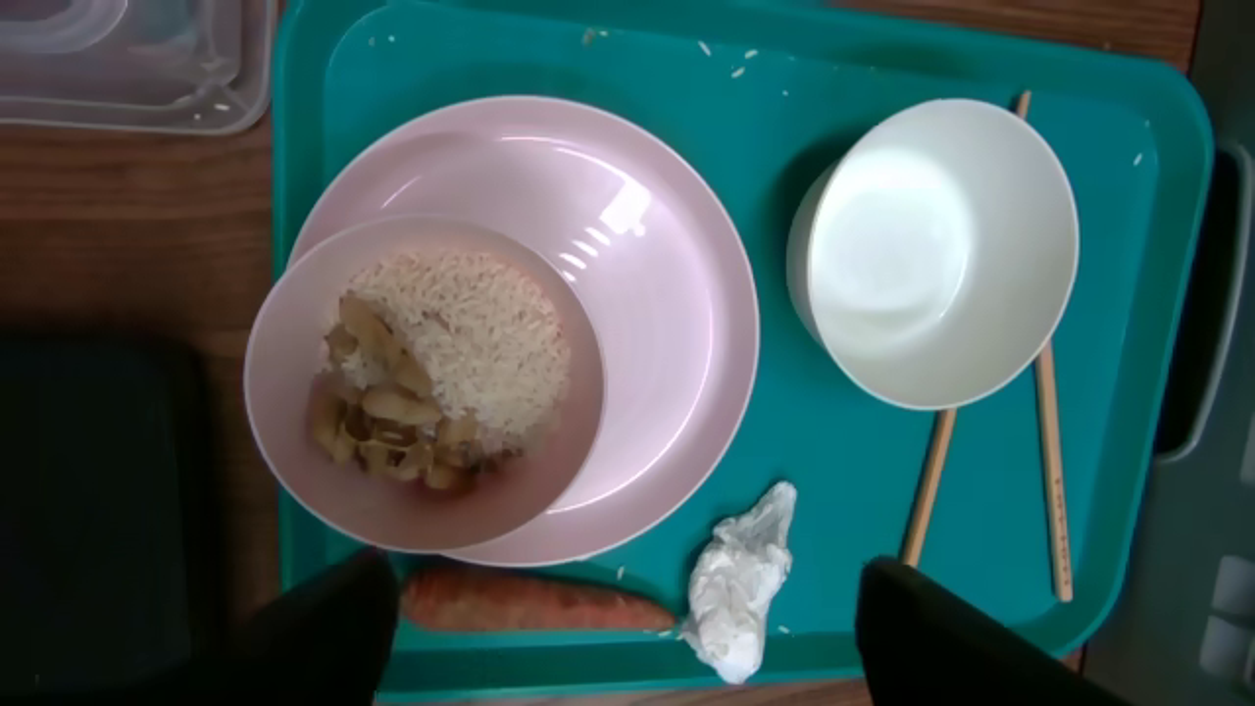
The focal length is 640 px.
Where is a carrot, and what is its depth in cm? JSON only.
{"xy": [459, 599], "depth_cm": 25.8}
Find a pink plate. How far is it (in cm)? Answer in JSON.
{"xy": [524, 165], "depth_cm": 25.1}
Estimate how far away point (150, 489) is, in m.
0.248
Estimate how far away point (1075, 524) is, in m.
0.338
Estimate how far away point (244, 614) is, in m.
0.271
